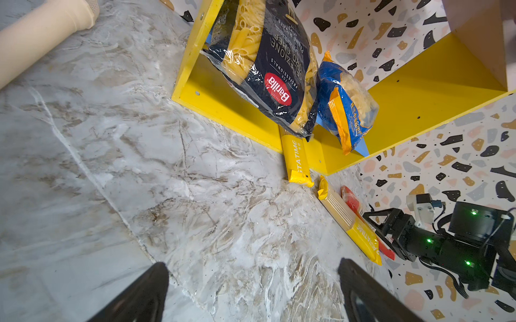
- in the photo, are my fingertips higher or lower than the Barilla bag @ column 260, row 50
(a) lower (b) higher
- (a)
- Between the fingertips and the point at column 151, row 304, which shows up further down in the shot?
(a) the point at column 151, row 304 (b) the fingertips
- (a)
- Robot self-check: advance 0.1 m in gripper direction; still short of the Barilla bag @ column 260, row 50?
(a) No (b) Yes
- (b)
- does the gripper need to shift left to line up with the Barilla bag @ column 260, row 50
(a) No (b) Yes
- (a)
